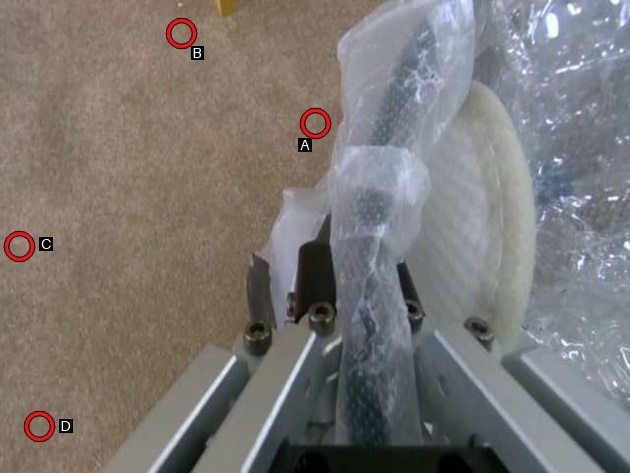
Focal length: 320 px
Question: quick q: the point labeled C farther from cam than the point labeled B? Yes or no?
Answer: no

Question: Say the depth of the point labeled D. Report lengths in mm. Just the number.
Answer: 318

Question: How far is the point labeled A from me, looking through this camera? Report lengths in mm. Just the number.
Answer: 467

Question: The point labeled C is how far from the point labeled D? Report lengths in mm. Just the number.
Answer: 161

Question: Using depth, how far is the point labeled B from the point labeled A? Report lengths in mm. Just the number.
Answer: 241

